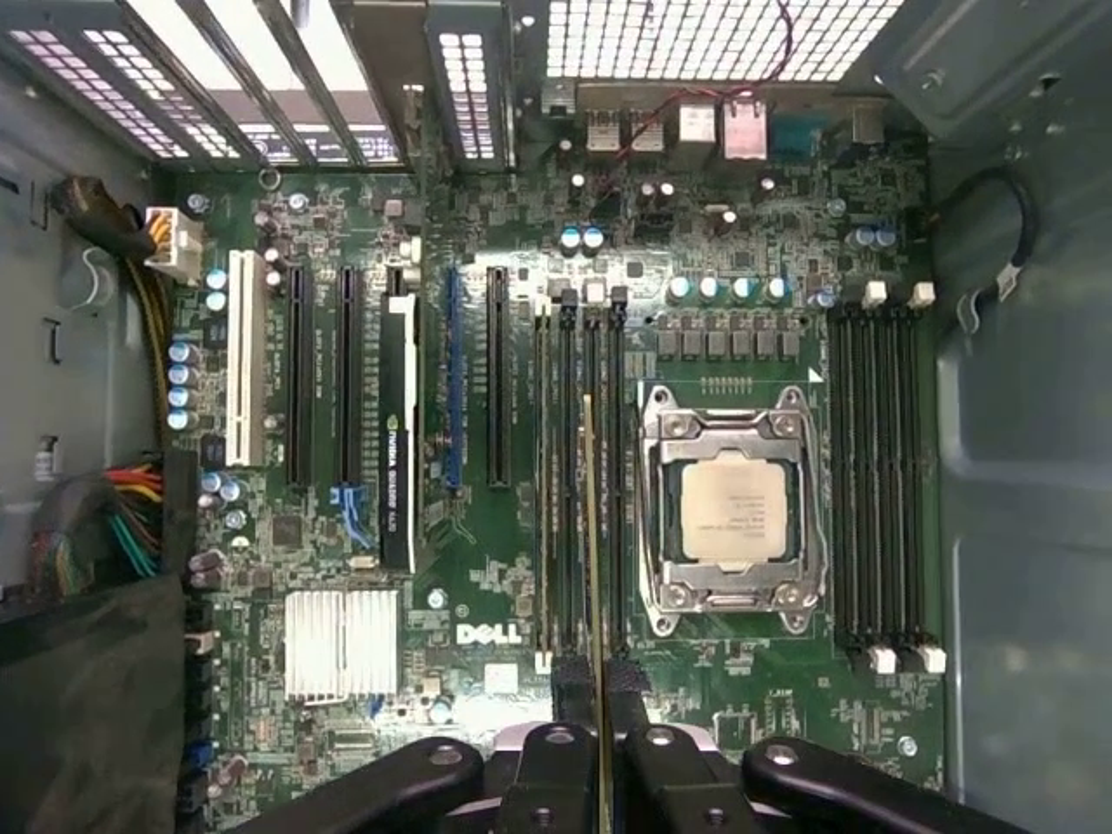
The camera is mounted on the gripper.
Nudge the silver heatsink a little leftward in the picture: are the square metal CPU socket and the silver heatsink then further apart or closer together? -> further apart
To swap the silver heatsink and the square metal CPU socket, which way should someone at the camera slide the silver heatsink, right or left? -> right
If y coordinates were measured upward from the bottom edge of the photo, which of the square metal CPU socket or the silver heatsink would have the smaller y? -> the silver heatsink
